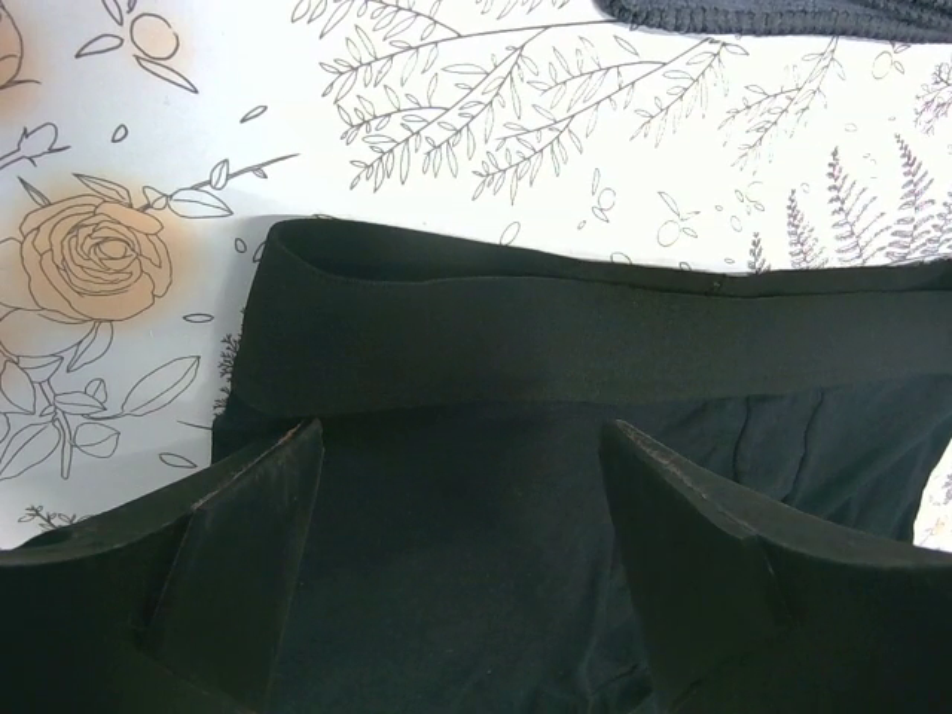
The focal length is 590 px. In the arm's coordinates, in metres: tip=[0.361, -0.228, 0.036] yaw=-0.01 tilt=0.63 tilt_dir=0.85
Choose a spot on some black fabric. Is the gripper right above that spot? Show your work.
Black fabric: at (461, 368)
Going straight down, the gripper lands at: (439, 410)
Error right in the image ≈ 0.006 m
Error up in the image ≈ 0.012 m
Image right, in the arm's axes = (cos(yaw), sin(yaw)) = (cos(-0.01), sin(-0.01)) = (1.000, -0.010)
Image up, in the arm's axes = (-sin(yaw), cos(yaw)) = (0.010, 1.000)
Move = error right · image right + error up · image up = 0.006 · (1.000, -0.010) + 0.012 · (0.010, 1.000) = (0.006, 0.012) m
Goal = tip + move = (0.361, -0.228) + (0.006, 0.012) = (0.367, -0.216) m
Length of the move = √(0.006² + 0.012²) = 0.013 m
Lined up (within 0.02 m)? 0.013 < 0.02, so yes
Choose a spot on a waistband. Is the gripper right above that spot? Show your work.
Waistband: at (372, 319)
Going straight down, the gripper lands at: (439, 410)
Error right in the image ≈ -0.017 m
Error up in the image ≈ 0.029 m
Image right, in the arm's axes = (cos(yaw), sin(yaw)) = (cos(-0.01), sin(-0.01)) = (1.000, -0.010)
Image up, in the arm's axes = (-sin(yaw), cos(yaw)) = (0.010, 1.000)
Move = error right · image right + error up · image up = -0.017 · (1.000, -0.010) + 0.029 · (0.010, 1.000) = (-0.017, 0.029) m
Goal = tip + move = (0.361, -0.228) + (-0.017, 0.029) = (0.344, -0.199) m
Length of the move = √((-0.017)² + 0.029²) = 0.034 m
Lined up (within 0.02 m)? 0.034 ≥ 0.02, so no
